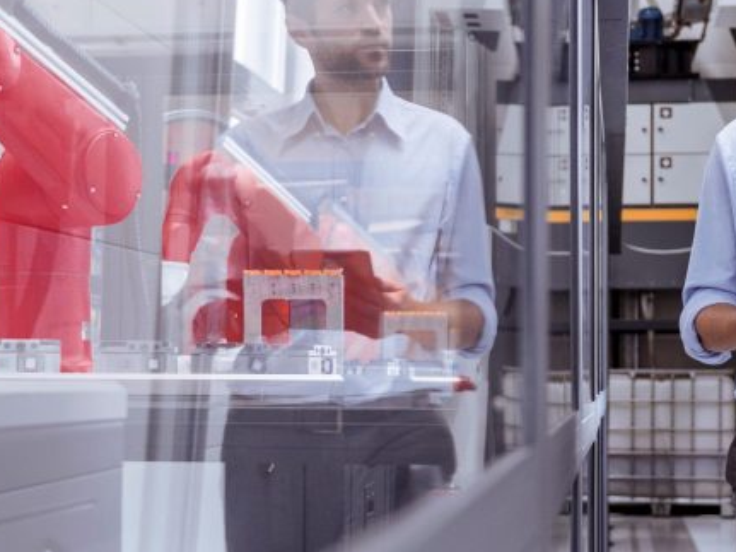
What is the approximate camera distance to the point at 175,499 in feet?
1.54

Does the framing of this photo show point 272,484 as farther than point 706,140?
No

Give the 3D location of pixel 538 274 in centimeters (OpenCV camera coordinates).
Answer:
(11, 0, 101)

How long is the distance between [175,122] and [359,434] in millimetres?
149

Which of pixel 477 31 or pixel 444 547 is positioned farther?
pixel 477 31

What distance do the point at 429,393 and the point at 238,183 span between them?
18 centimetres

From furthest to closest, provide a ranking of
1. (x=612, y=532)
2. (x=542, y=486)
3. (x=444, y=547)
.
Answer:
(x=612, y=532) → (x=542, y=486) → (x=444, y=547)

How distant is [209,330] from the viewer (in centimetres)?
56

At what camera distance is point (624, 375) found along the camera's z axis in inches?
364

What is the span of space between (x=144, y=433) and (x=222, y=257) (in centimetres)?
15

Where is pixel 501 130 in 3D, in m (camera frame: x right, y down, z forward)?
(0.08, -0.09, 0.96)

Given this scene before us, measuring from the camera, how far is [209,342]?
56cm

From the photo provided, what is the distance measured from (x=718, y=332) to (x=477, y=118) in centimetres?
143

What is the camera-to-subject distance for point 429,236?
2.45ft

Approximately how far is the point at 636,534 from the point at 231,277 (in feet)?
26.2

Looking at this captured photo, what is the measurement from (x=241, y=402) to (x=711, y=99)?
31.2 feet

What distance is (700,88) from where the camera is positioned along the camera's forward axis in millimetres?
9645

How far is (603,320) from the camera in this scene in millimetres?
4029

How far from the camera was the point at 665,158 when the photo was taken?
9.45m

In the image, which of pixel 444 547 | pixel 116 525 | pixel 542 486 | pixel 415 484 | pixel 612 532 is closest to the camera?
pixel 116 525

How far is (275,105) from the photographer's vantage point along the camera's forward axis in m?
0.59

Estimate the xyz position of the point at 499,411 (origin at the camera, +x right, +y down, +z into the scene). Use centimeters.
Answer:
(8, 8, 87)

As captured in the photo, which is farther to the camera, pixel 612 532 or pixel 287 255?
pixel 612 532
